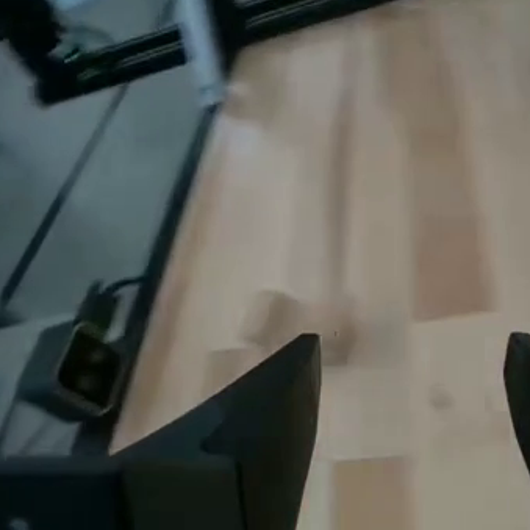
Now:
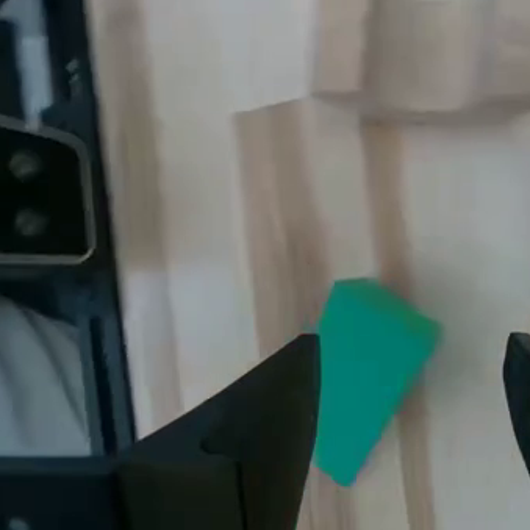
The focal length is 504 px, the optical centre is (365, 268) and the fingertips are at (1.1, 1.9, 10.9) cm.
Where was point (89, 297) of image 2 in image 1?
[91, 440]
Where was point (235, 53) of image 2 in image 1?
[220, 323]
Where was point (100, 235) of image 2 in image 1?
[116, 402]
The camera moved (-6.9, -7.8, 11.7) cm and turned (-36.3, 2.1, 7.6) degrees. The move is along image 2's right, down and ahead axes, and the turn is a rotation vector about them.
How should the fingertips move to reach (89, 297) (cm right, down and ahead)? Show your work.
Match in image 1: (91, 440)
Lens distortion: small
Without the rotation = (91, 440) rotated by (36.3, -2.1, -7.6) degrees = (78, 147)
Shift in y = 147 - 297 = -150 px
Pixels from centre = 147 - 268 = -121 px
Depth = (focal length · move down - pixels from centre · move ahead) / shift = (504 · (-7.8) - (-121) · 11.7) / (-150) = (-3931.2 - (-1415.7)) / (-150) = -2515.5 / (-150) = 16.8 cm
Right of the camera = (x - centre x) · depth / focal length = (89 - 365) · 16.8 / 504 = -9.2 cm
Down from the camera = (y - centre y) · depth / focal length = (297 - 268) · 16.8 / 504 = 1.0 cm
Offset = (right, down, depth) - fingertips = (-9.2, 1.0, 16.8) - (1.1, 1.9, 10.9) = (-10.3, -0.9, 5.9) cm
Between the fingers? no
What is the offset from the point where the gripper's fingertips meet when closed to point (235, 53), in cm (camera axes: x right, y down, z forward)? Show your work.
Match in image 1: (220, 323)
Lens distortion: small
Without the rotation = (220, 323) rotated by (36.3, -2.1, -7.6) degrees = (164, 1)
Shift in x = 164 - 235 = -71 px
Pixels from centre = 164 - 365 = -201 px
Depth = (focal length · move right - pixels from centre · move ahead) / shift = (504 · (-6.9) - (-201) · 11.7) / (-71) = (-3477.6 - (-2351.7)) / (-71) = -1125.9 / (-71) = 15.9 cm
Right of the camera = (x - centre x) · depth / focal length = (235 - 365) · 15.9 / 504 = -4.1 cm
Down from the camera = (y - centre y) · depth / focal length = (53 - 268) · 15.9 / 504 = -6.8 cm
Offset = (right, down, depth) - fingertips = (-4.1, -6.8, 15.9) - (1.1, 1.9, 10.9) = (-5.2, -8.7, 5.0) cm
Between the fingers? no
